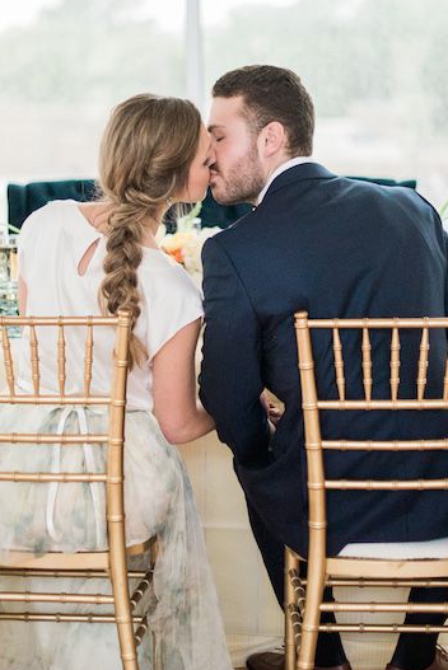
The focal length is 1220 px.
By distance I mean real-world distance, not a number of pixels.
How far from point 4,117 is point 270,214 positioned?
334 centimetres

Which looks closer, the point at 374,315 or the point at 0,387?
the point at 374,315

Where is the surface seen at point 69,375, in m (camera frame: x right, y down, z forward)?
(-0.29, 0.08, 2.28)

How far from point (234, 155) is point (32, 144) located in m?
3.09

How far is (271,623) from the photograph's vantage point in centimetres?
275

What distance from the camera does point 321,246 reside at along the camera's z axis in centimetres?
218

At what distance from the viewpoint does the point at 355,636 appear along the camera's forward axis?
277 cm

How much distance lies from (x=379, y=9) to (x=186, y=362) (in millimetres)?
3293

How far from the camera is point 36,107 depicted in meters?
5.30

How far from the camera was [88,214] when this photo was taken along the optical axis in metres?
2.30

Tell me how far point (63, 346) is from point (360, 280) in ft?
1.78

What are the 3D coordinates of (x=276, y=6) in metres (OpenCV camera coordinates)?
(0.22, -1.38, 5.16)

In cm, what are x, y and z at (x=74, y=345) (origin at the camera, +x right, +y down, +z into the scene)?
(-28, 2, 225)

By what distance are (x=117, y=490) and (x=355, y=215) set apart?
0.65m

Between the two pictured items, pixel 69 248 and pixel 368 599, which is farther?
pixel 368 599

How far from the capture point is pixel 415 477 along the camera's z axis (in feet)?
7.19

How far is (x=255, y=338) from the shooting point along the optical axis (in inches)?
87.6

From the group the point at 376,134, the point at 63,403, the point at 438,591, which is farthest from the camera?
the point at 376,134

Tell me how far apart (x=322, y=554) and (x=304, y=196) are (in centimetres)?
65

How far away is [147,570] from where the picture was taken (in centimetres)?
250

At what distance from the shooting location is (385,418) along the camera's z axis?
85.0 inches

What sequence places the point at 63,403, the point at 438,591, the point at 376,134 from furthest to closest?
the point at 376,134
the point at 438,591
the point at 63,403

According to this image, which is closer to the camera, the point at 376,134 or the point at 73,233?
the point at 73,233
